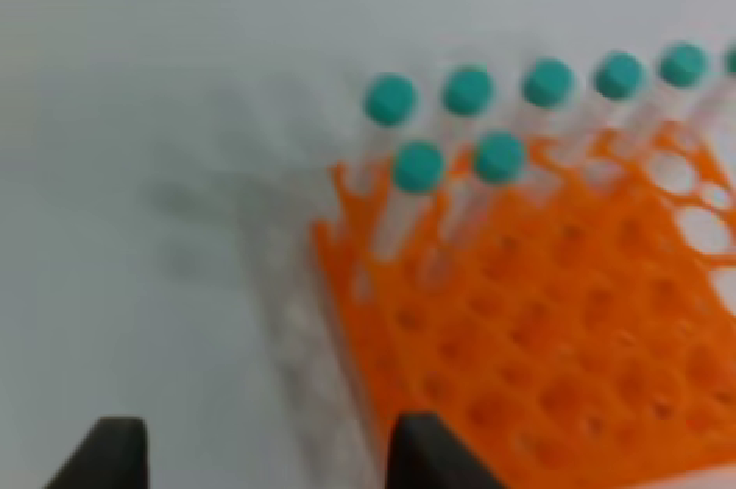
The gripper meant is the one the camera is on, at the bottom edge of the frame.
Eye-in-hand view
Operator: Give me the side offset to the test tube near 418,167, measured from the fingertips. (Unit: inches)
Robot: right by 2.8 inches
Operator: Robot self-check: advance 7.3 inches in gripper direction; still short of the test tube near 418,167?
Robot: yep
